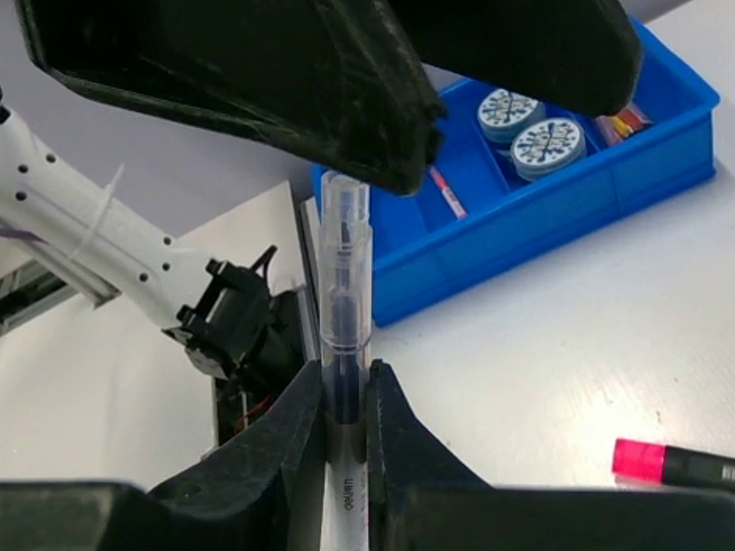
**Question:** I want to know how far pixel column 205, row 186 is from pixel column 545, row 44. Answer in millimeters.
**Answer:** 731 millimeters.

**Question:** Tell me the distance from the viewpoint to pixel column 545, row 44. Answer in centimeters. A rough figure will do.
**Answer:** 12 centimeters.

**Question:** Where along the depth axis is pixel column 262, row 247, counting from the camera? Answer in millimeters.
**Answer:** 753 millimeters.

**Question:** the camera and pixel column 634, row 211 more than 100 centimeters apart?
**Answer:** No.

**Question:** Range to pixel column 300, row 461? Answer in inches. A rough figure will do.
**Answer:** 3 inches.

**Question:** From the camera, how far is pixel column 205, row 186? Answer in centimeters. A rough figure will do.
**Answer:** 80 centimeters.

